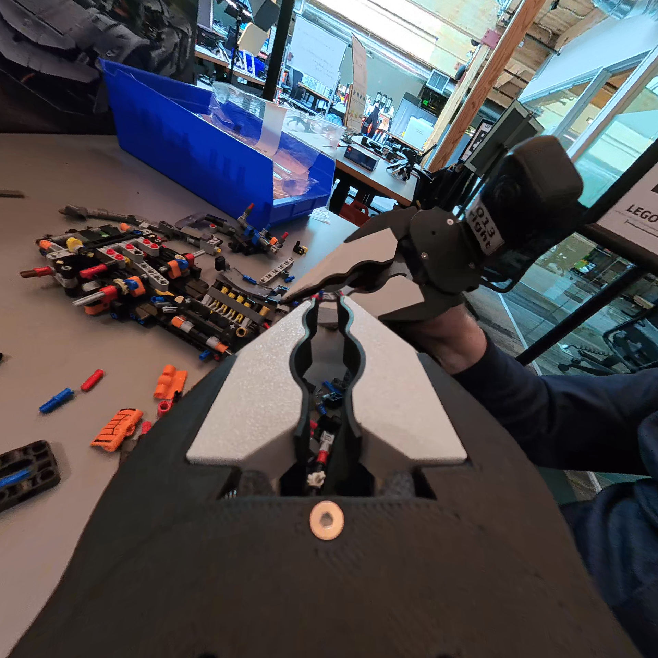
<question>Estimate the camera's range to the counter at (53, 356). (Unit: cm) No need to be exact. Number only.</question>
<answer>18</answer>
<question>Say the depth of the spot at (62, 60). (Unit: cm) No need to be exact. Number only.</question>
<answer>35</answer>
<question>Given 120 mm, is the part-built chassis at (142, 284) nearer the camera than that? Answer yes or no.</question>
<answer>No.</answer>
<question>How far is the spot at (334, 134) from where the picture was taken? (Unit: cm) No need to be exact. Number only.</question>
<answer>49</answer>
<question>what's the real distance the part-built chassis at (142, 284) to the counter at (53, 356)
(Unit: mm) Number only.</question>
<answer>75</answer>
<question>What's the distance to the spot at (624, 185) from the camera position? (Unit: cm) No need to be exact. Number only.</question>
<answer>46</answer>
